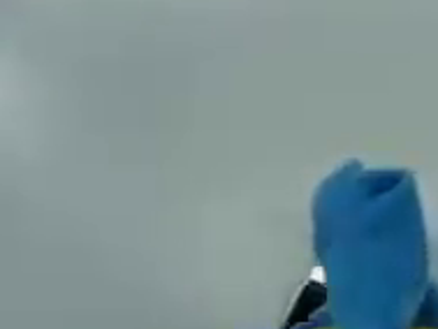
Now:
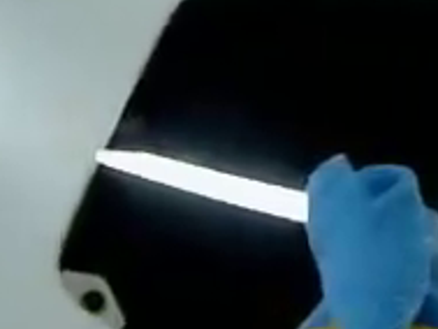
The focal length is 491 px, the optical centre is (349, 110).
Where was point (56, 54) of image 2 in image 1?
[97, 262]
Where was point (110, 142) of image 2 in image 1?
out of view
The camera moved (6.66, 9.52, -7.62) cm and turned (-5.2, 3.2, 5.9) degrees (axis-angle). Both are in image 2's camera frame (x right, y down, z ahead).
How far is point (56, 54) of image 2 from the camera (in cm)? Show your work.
Same point in image 1: (97, 262)
Lens distortion: too large to triangulate
Depth by eye ~ 26.2 cm
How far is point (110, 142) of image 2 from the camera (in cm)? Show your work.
Same point in image 1: out of view, so can't triangulate
Depth by eye ~ 20.3 cm
